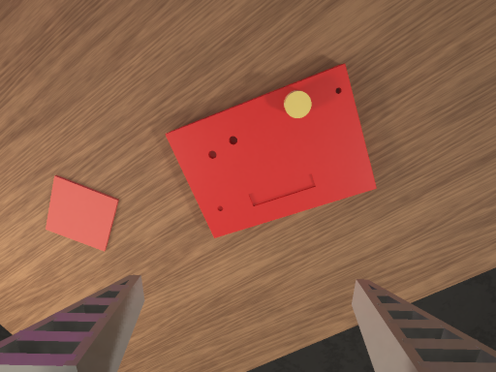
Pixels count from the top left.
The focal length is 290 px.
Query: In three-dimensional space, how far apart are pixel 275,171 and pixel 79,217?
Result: 277 mm
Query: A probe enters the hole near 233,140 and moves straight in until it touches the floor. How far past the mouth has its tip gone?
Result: 12 mm
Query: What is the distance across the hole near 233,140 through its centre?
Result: 10 mm
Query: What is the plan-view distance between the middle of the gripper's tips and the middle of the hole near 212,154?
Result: 57 mm
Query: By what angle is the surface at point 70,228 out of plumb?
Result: 90°
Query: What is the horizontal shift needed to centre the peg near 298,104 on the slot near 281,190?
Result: 101 mm
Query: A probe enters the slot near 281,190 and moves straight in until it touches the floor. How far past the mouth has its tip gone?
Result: 3 mm
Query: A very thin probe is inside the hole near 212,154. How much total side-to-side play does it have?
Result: 10 mm
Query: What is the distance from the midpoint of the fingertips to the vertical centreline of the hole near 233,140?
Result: 36 mm
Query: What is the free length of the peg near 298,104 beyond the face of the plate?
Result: 19 mm
